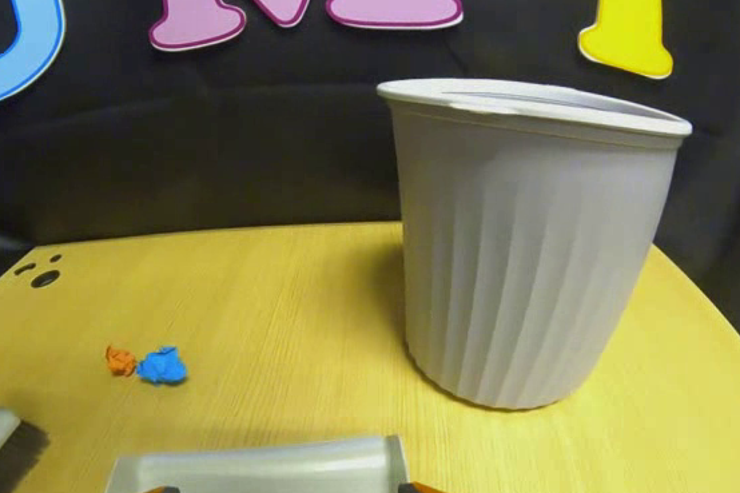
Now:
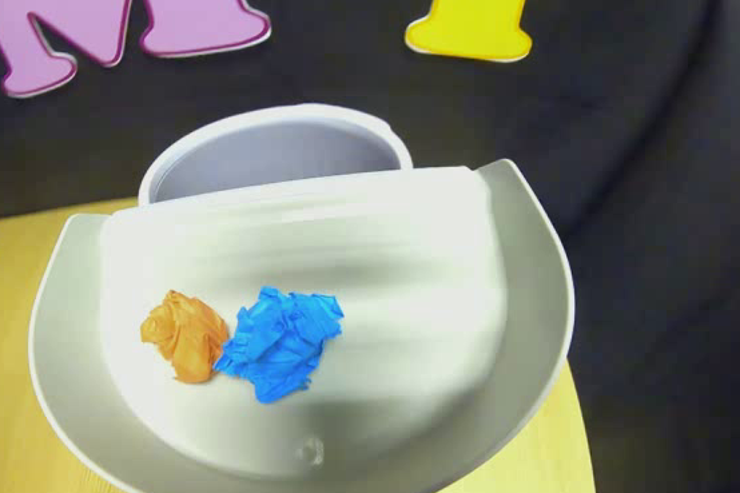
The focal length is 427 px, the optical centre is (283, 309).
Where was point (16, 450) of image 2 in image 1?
[69, 460]
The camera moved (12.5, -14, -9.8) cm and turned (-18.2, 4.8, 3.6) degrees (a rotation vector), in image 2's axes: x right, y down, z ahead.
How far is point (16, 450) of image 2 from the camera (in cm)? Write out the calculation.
Same point in image 1: (69, 460)
Lens distortion: too large to triangulate
Estimated depth ≈ 42.4 cm
